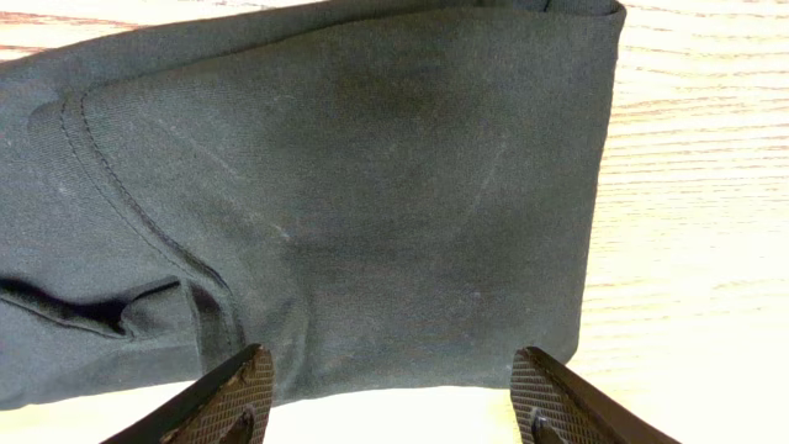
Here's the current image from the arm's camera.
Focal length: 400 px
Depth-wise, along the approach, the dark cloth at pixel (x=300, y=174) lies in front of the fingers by 82 millimetres.
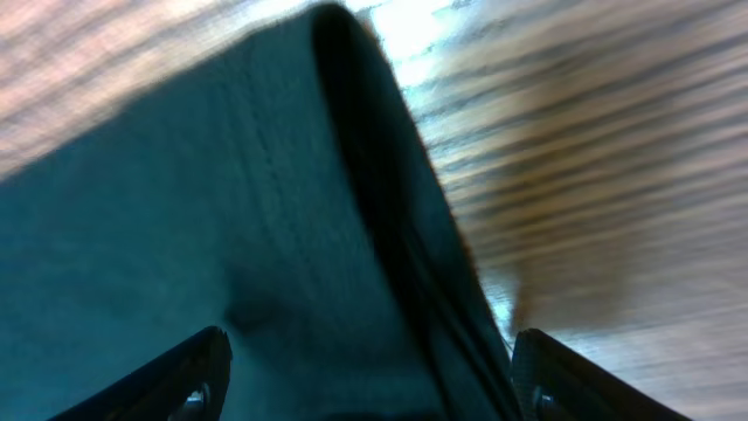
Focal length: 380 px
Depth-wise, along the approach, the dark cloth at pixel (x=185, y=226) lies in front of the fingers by 27 millimetres.
